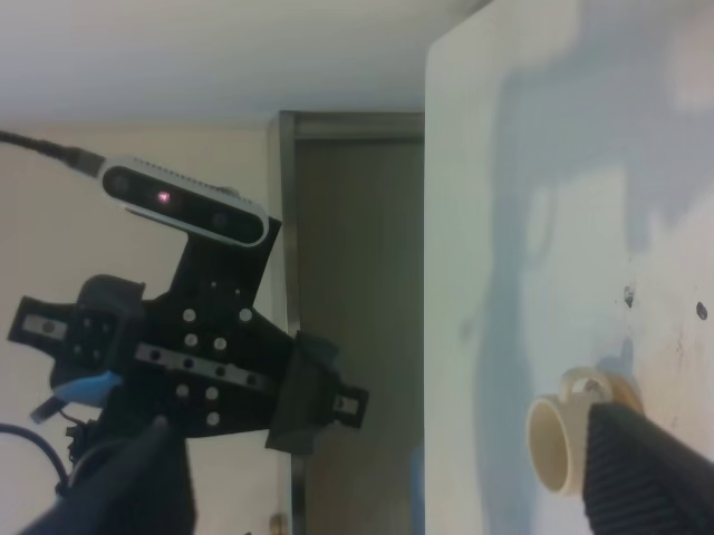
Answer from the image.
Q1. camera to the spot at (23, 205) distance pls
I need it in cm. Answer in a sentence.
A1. The distance between the lens and the spot at (23, 205) is 132.2 cm.

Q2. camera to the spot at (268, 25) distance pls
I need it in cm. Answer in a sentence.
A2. The distance between the lens and the spot at (268, 25) is 67.0 cm.

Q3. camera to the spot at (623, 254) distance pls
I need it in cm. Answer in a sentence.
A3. The distance between the lens and the spot at (623, 254) is 37.0 cm.

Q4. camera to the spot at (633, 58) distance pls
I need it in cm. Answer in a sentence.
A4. The distance between the lens and the spot at (633, 58) is 36.4 cm.

